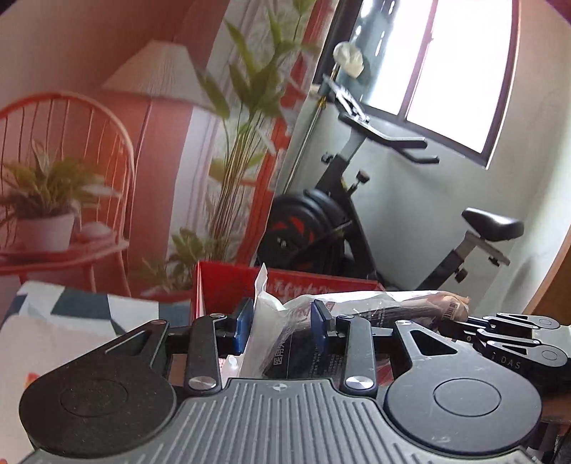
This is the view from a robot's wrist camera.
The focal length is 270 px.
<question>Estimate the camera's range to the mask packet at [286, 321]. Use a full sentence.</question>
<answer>The mask packet at [286, 321] lies at roughly 6.0 inches from the camera.</answer>
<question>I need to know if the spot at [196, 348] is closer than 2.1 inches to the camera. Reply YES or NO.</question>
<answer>NO</answer>
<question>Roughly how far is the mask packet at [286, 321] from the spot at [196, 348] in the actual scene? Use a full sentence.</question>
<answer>The distance separating the mask packet at [286, 321] and the spot at [196, 348] is roughly 3.3 inches.</answer>
